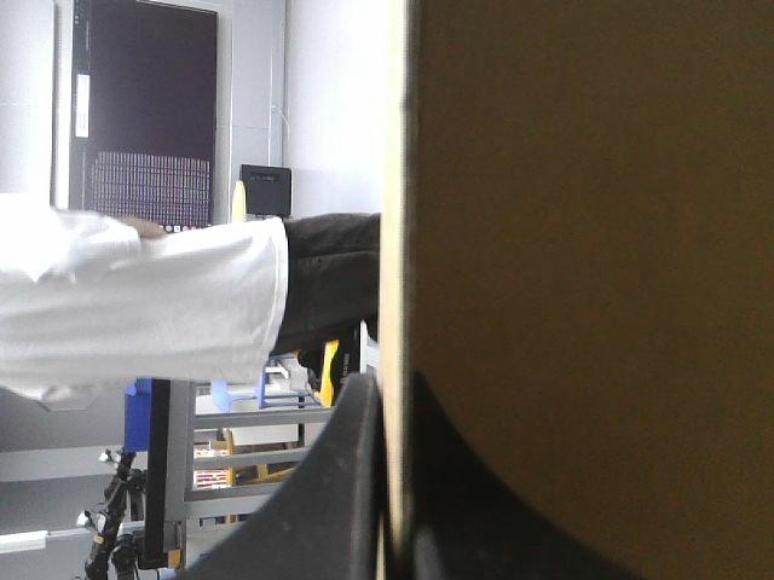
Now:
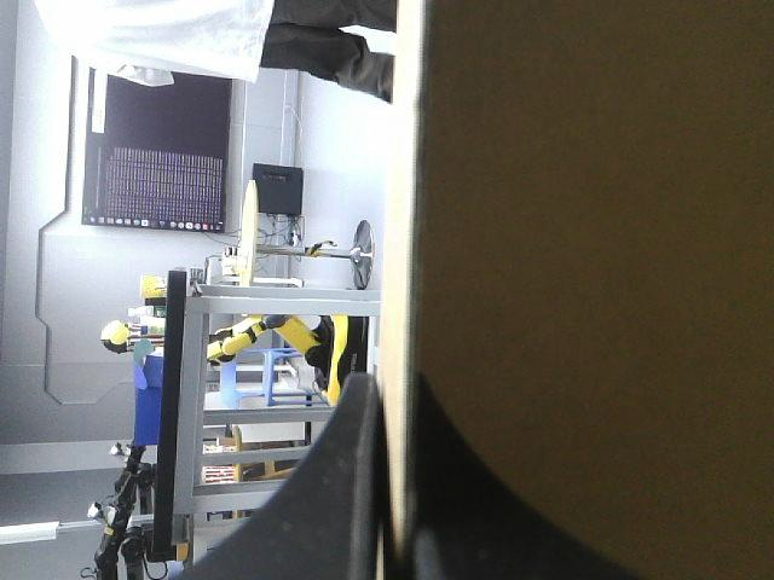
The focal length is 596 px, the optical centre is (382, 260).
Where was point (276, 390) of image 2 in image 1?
[268, 393]
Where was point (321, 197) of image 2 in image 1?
[309, 197]
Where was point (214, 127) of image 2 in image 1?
[200, 128]
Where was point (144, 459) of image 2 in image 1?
[134, 465]
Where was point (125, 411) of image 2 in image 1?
[115, 417]
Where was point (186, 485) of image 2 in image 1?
[178, 491]
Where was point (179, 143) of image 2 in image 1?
[164, 145]
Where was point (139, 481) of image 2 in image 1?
[130, 488]
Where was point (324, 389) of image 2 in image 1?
[317, 390]
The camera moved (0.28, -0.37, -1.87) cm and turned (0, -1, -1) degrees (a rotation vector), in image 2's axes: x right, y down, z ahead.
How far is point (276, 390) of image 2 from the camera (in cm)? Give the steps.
Same point in image 1: (268, 393)
Lens distortion: small
Corrected for the turn = (268, 393) rotated by (0, 1, 1) degrees = (276, 391)
Shift in y = 391 − 390 = 1 px, too small to triangulate
Depth ≈ 430.8 cm
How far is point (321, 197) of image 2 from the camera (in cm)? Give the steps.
Same point in image 1: (309, 197)
Lens distortion: small
Corrected for the turn = (309, 197) rotated by (0, 1, 1) degrees = (321, 196)
Shift in y = 196 − 197 = -1 px, too small to triangulate
Depth ≈ 458.7 cm
